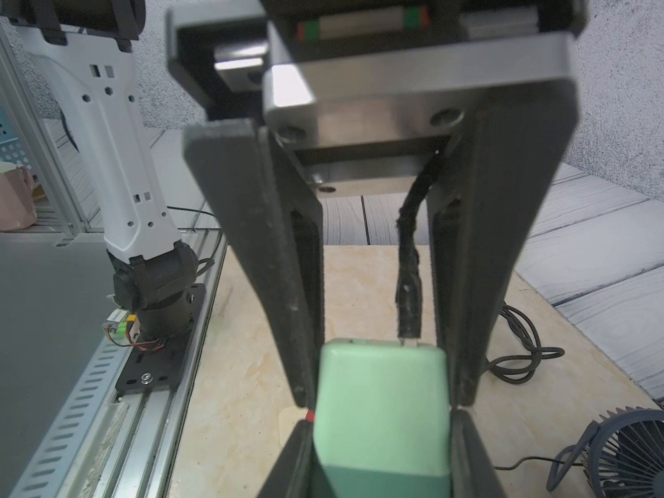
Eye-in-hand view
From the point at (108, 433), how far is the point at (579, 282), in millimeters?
around 801mm
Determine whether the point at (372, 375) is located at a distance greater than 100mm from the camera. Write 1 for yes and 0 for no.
0
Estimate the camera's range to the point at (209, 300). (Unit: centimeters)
around 50.4cm
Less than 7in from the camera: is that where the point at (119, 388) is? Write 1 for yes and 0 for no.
0
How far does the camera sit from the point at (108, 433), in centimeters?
around 32.2cm
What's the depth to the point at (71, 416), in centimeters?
around 33.4cm
